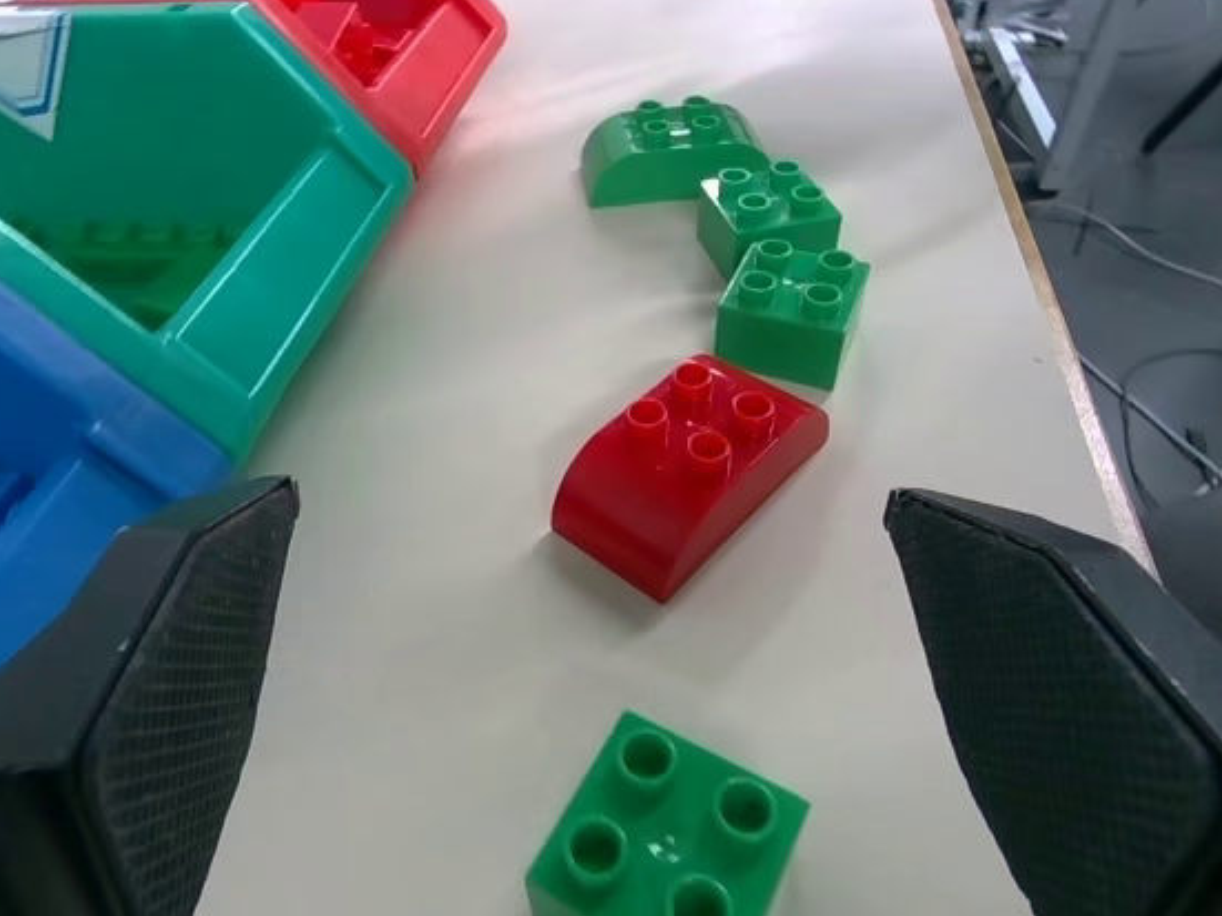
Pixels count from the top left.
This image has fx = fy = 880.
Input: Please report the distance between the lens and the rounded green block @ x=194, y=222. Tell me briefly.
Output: The range from the camera to the rounded green block @ x=194, y=222 is 27.7 centimeters.
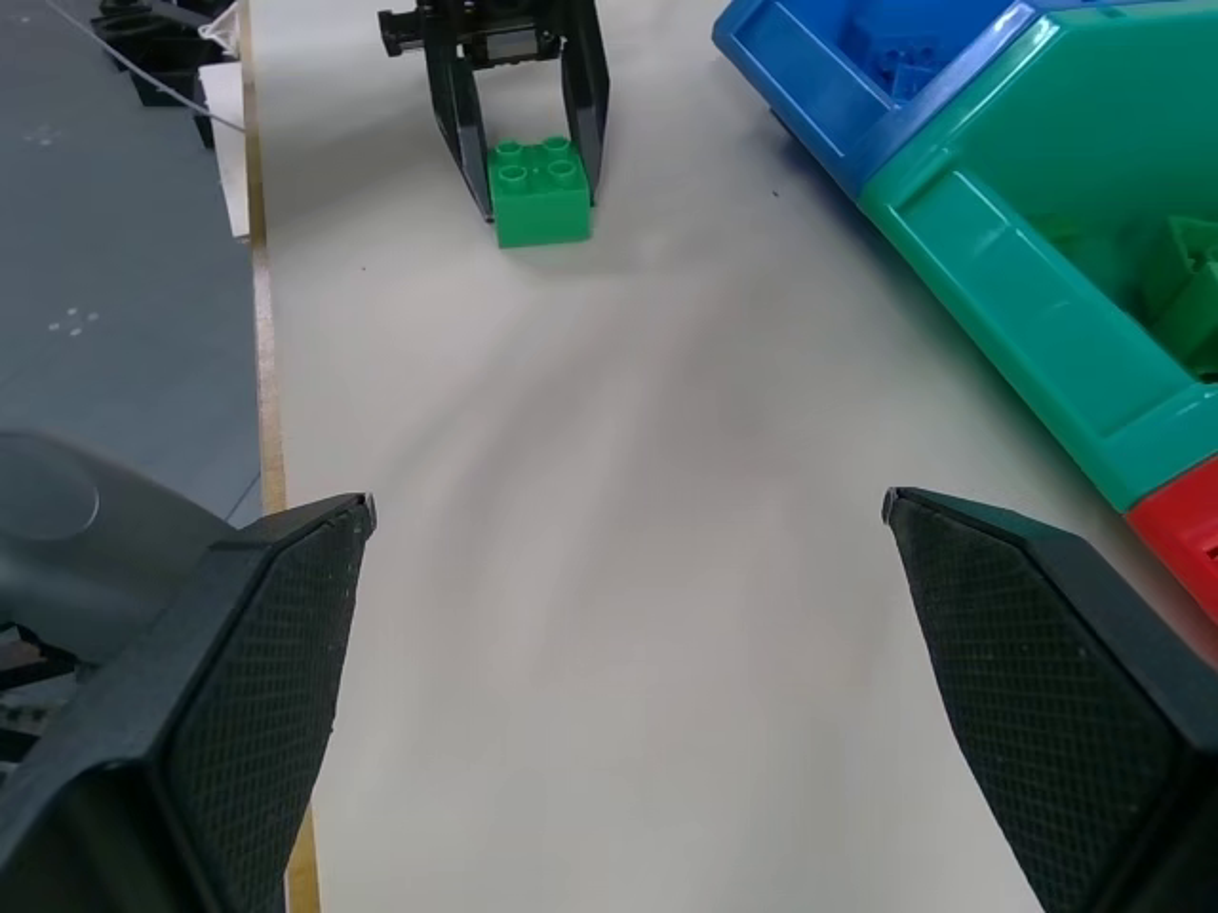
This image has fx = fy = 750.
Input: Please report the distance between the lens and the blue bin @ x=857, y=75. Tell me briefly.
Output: The range from the camera to the blue bin @ x=857, y=75 is 24.1 centimeters.
